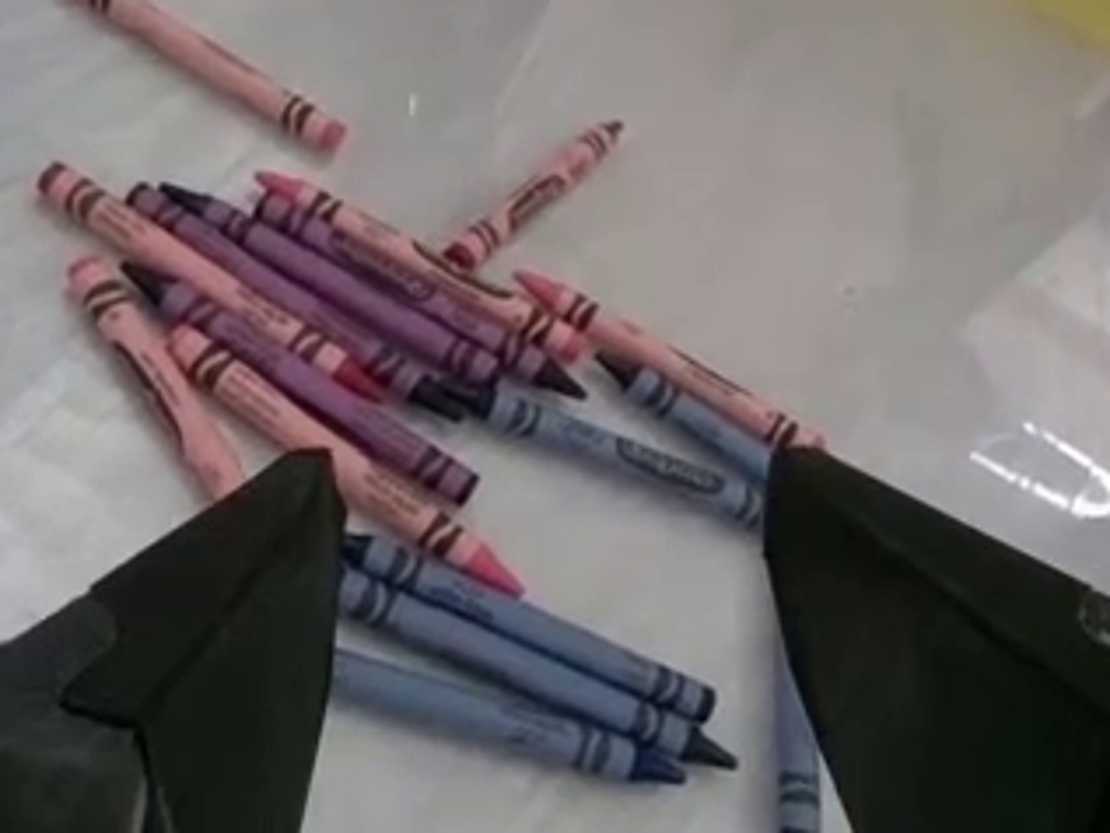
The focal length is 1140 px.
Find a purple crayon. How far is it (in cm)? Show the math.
Pixel: (348, 414)
Edges: (122, 264), (469, 495)
Size in the image = √((469 - 122)² + (495 - 264)²) = 417 px
True size ≈ 9.5 cm
Distance from the camera = focal length × true size / size in the image = 1140 × 9.5 / 417 = 26.0 cm
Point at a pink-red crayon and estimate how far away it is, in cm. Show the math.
Pixel: (68, 190)
Edges: (42, 173), (380, 399)
Size in the image = √((380 - 42)² + (399 - 173)²) = 407 px
True size ≈ 9.4 cm
Distance from the camera = focal length × true size / size in the image = 1140 × 9.4 / 407 = 26.3 cm
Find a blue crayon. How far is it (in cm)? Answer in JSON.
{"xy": [379, 558], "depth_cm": 22.4}
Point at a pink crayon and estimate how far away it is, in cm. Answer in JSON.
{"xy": [194, 50], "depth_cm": 30.2}
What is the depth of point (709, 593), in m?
0.265
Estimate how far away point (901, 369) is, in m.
0.343
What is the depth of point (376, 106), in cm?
32.7
